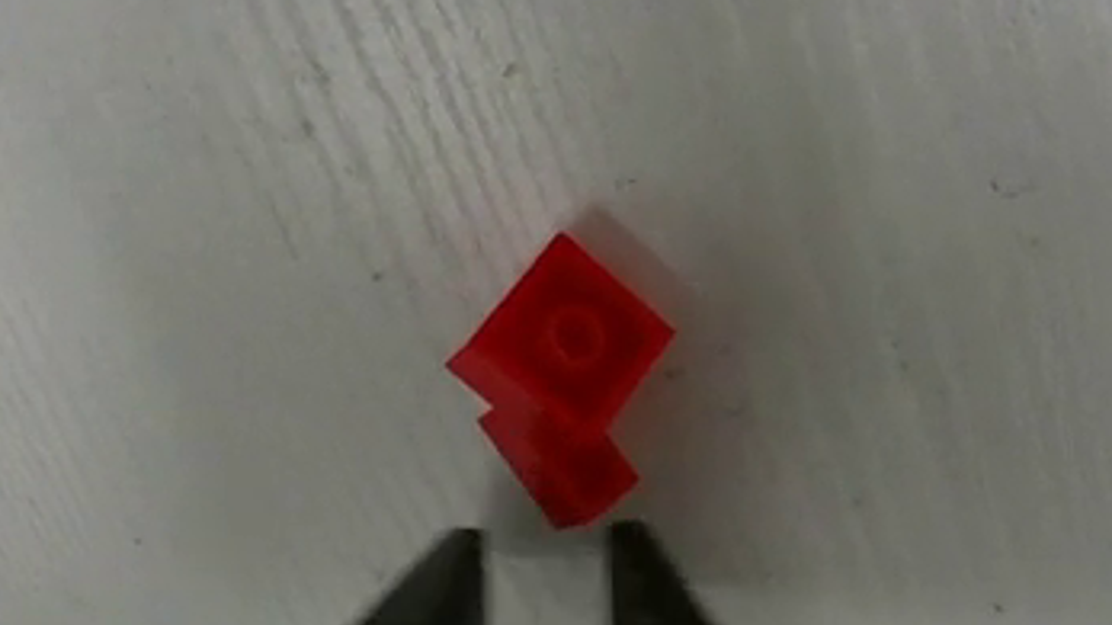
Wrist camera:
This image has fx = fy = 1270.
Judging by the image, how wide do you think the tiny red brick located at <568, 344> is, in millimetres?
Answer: 17 millimetres
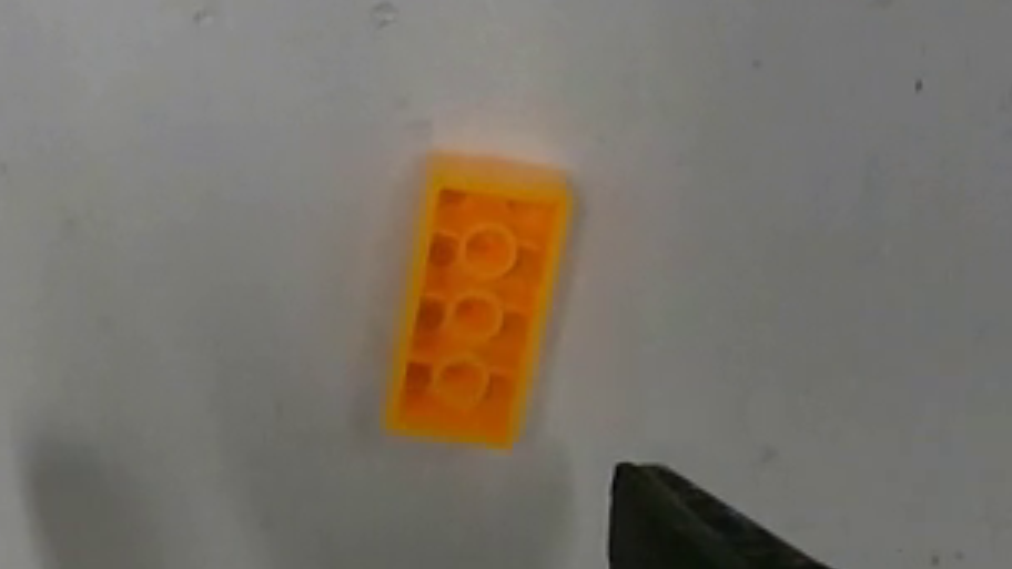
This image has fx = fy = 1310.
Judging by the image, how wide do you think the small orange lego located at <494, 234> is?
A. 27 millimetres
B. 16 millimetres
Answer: B
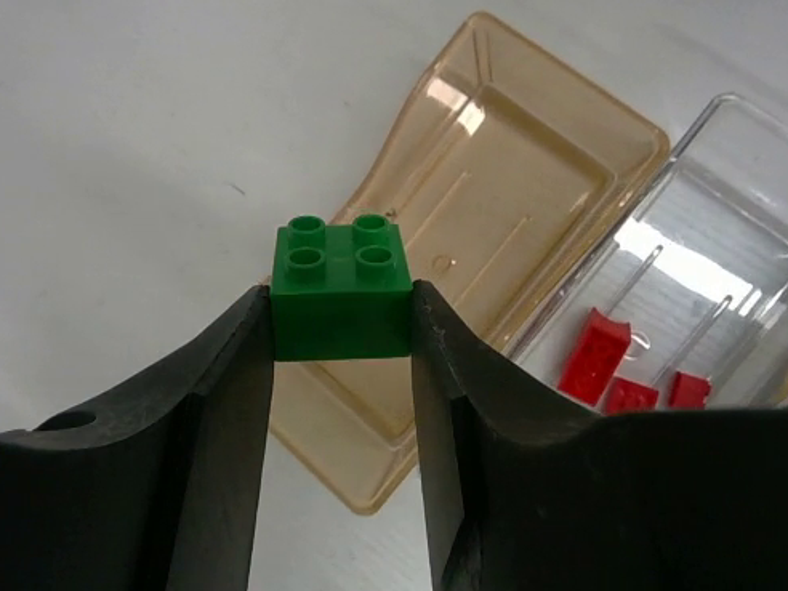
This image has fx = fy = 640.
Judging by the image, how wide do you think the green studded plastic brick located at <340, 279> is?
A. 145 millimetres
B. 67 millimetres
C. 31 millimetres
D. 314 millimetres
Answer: C
